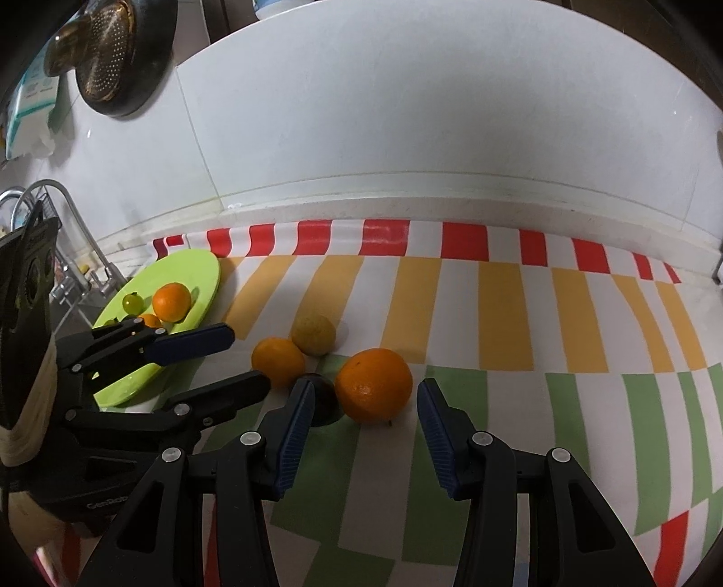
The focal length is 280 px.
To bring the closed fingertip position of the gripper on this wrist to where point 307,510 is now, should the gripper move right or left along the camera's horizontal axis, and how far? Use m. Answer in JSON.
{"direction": "left", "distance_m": 0.031}

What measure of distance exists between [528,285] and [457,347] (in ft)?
0.289

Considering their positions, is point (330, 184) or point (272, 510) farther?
point (330, 184)

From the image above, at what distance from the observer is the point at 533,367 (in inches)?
5.89

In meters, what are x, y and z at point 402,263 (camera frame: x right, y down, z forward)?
(0.032, -0.041, 0.235)

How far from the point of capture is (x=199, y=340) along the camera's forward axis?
144 mm

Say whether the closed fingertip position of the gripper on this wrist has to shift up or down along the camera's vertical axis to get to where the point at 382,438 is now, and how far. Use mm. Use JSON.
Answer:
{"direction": "down", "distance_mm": 31}

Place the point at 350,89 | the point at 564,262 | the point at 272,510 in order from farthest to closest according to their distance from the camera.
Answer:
1. the point at 564,262
2. the point at 350,89
3. the point at 272,510

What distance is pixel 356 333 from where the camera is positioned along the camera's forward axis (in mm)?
191

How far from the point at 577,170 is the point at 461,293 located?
0.174m

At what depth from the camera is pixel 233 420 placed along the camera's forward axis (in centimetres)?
15.5

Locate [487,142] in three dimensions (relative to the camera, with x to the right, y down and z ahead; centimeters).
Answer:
(10.5, -14.5, 19.1)

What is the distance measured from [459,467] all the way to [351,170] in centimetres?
25.2

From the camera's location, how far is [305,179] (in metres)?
0.256

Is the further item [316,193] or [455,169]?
[316,193]

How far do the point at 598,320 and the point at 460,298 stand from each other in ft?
0.386

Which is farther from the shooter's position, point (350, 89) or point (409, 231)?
point (409, 231)

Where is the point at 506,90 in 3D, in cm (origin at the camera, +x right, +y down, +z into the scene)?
(11.4, -17.9, 15.1)

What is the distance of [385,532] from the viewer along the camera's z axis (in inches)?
4.02

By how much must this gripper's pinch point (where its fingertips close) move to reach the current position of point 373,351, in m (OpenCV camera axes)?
(0.003, -0.016, 0.010)

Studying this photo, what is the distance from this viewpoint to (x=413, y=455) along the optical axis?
0.129 metres

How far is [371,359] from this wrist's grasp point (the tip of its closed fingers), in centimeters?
1.4

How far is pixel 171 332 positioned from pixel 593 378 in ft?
1.112

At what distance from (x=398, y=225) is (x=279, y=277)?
120 mm

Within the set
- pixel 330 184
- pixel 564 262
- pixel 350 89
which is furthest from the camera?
pixel 330 184

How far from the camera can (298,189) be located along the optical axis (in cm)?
26.5

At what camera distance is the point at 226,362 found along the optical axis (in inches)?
7.40
